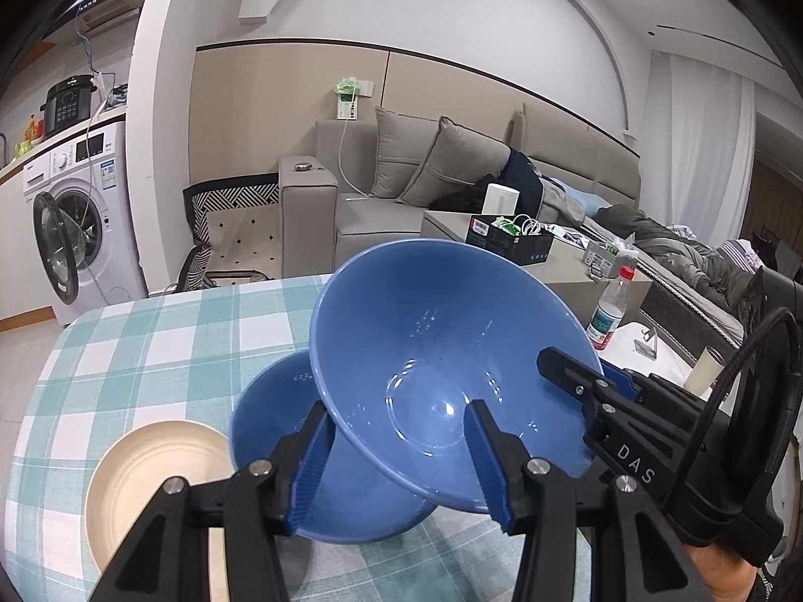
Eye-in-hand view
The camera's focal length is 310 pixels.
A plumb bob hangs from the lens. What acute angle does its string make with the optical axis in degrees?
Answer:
58 degrees
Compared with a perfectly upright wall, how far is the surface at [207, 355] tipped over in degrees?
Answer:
90 degrees
